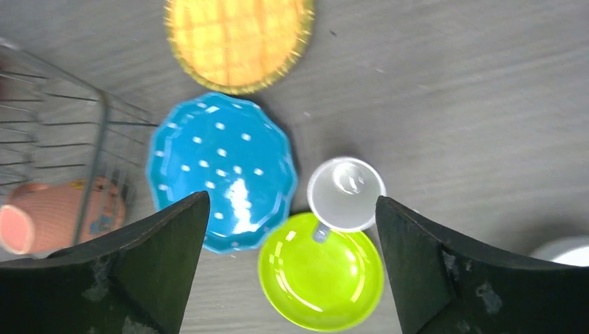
Prompt: Which way should the pinkish-tan mug be pushed to move it toward the nearest side edge of the photo, right or left?
Response: left

Prompt: If the gripper needs to retreat from the pinkish-tan mug, does it go left or right from the camera's viewpoint?
Response: right

